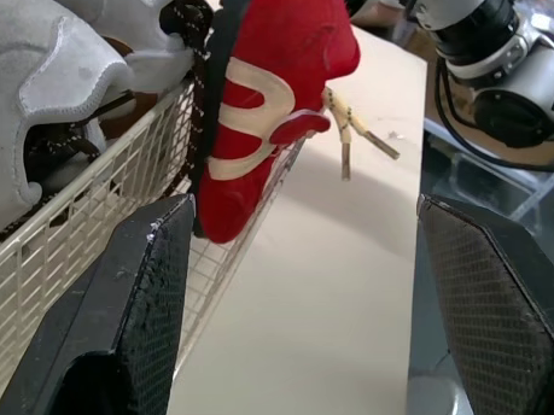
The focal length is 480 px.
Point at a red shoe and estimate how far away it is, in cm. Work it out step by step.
Location: (292, 42)
Endpoints: (207, 85), (329, 123)
Size in the image = √((329 - 207)² + (123 - 85)²) = 128 px
True size ≈ 5.6 cm
Distance = focal length · true size / size in the image = 480 · 5.6 / 128 = 21.0 cm
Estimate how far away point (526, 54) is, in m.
0.372
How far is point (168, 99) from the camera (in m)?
0.215
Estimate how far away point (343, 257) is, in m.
0.399
